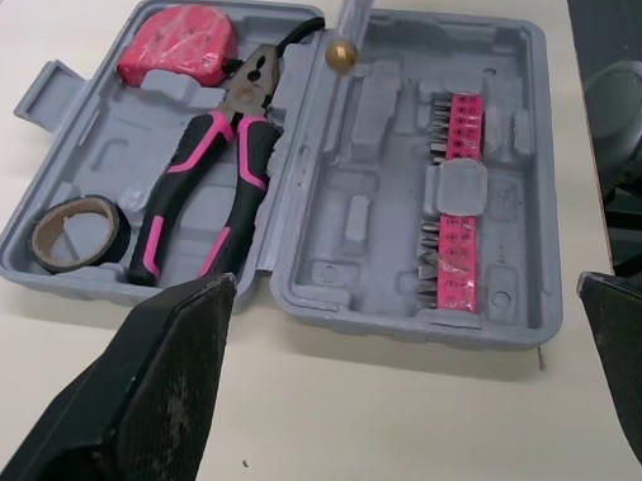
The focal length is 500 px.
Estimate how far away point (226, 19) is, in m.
0.294
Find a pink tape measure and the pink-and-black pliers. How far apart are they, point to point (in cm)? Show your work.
Pink tape measure: pixel (174, 42), depth ~ 28.5 cm
Pink-and-black pliers: pixel (184, 178), depth ~ 23.9 cm
Offset in the image plane ~ 8.7 cm
Depth offset = 28.5 - 23.9 = 4.6 cm
Distance = sqrt(offset in the image plane**2 + depth offset**2) = sqrt(8.7**2 + 4.6**2) = 9.8 cm
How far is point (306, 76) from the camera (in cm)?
27.0
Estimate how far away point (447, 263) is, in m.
0.211
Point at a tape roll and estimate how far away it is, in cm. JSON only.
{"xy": [46, 241], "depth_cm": 22.9}
